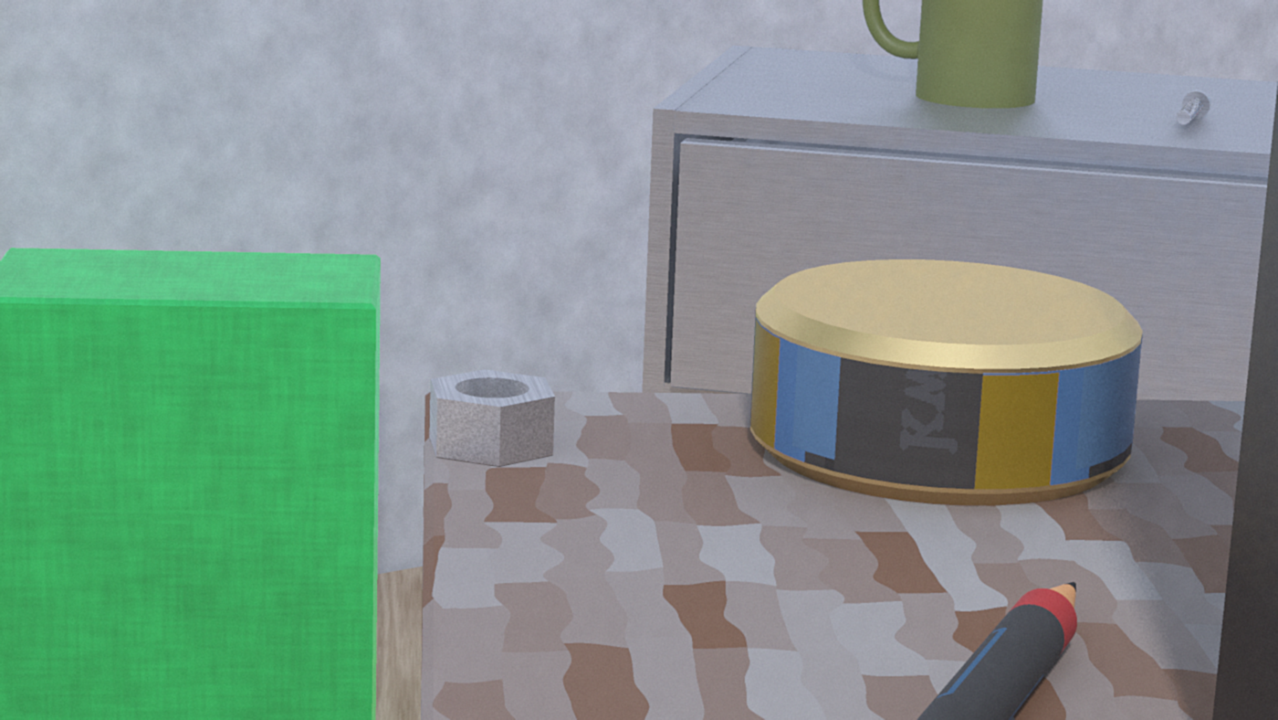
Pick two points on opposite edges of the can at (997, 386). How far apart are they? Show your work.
Physical size ~ 8.2 cm
Edge pixels: (753, 368), (1136, 397)
Apparent size = sqrt((1136 - 753)**2 + (397 - 368)**2) = 384 px
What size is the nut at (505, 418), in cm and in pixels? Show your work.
Physical size ~ 2.7 cm
Edge pixels: (430, 418), (553, 418)
Apparent size = 553 - 430 = 123 px
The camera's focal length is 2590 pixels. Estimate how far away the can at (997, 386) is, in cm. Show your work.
Distance = focal length * physical size / apparent size = 2590 * 8.2 / 384 = 55.3 cm
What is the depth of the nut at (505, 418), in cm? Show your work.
Distance = focal length * physical size / apparent size = 2590 * 2.7 / 123 = 56.9 cm
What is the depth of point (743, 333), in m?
1.398
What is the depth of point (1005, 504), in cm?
54.5
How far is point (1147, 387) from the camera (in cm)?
136.0
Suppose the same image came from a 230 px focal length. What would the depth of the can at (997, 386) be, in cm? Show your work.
Distance = focal length * physical size / apparent size = 230 * 8.2 / 384 = 4.9 cm
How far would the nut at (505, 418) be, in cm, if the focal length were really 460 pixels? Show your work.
Distance = focal length * physical size / apparent size = 460 * 2.7 / 123 = 10.1 cm
